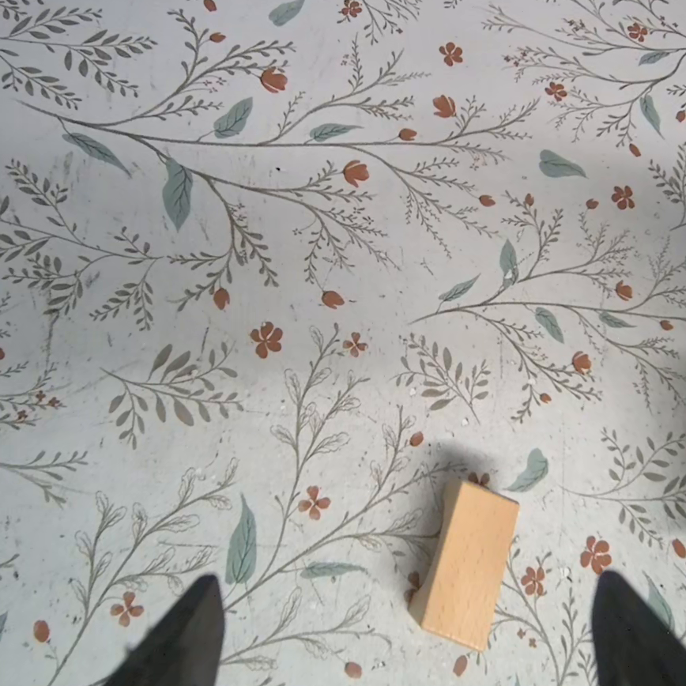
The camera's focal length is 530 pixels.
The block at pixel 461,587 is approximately 1.2 in in width.
